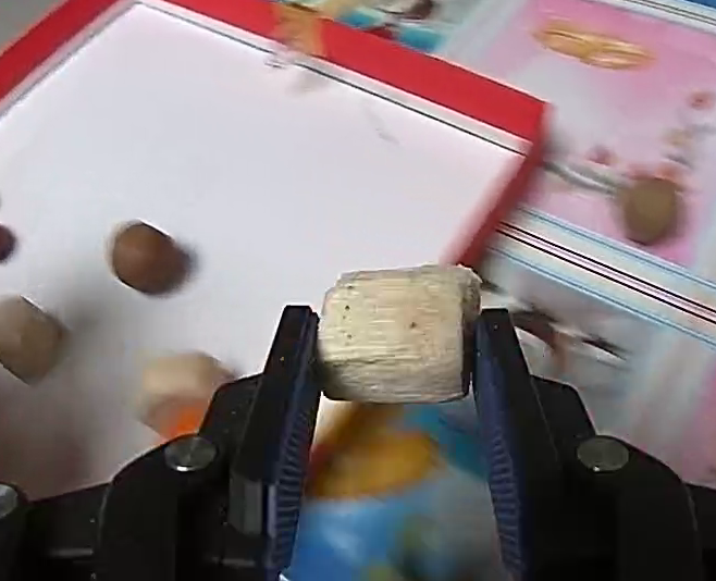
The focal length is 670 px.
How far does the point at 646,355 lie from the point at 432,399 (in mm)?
104

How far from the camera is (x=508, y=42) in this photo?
28.6 cm

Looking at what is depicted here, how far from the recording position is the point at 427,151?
25.3cm

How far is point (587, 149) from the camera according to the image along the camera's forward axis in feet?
0.796

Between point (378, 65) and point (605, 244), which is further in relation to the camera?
point (378, 65)

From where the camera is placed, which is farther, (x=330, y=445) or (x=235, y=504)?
(x=330, y=445)

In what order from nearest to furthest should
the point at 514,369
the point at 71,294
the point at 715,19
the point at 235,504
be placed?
the point at 235,504, the point at 514,369, the point at 71,294, the point at 715,19

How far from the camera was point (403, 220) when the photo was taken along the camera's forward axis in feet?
0.780

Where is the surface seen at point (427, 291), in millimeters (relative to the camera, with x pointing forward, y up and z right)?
(118, 0, 12)

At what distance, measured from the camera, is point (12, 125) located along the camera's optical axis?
1.012 ft

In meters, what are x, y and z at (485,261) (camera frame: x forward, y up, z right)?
(0.226, 0.009, 0.043)

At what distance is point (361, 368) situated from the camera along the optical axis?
11.7cm

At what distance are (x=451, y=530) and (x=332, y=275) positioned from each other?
9.5cm

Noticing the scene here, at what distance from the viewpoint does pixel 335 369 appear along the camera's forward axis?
118 millimetres

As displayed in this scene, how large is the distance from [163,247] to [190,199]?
4.0 cm

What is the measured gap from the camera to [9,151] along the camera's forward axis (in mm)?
298

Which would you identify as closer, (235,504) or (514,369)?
(235,504)

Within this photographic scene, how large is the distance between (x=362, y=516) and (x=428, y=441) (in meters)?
0.030

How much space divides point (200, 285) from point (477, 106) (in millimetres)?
122

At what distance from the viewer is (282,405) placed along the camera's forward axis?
0.096m

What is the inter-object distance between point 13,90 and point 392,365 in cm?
29.7

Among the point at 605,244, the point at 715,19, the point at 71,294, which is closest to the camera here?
the point at 605,244

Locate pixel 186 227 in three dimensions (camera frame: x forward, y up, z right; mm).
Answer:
(252, 23, -66)
